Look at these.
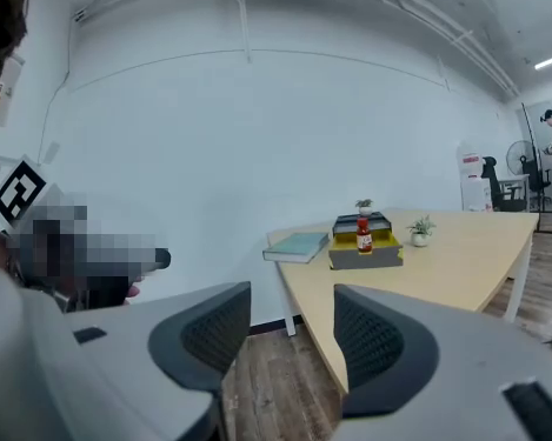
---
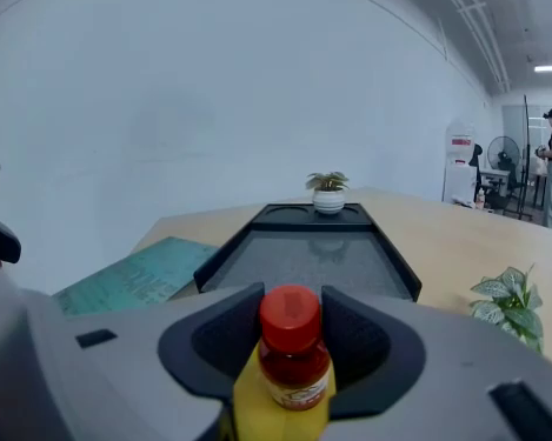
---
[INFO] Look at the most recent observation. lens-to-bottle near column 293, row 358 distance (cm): 9.9
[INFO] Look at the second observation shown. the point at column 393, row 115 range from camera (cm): 93.1
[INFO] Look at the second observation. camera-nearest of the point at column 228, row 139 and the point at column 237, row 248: point at column 237, row 248
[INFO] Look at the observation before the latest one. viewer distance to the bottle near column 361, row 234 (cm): 52.3
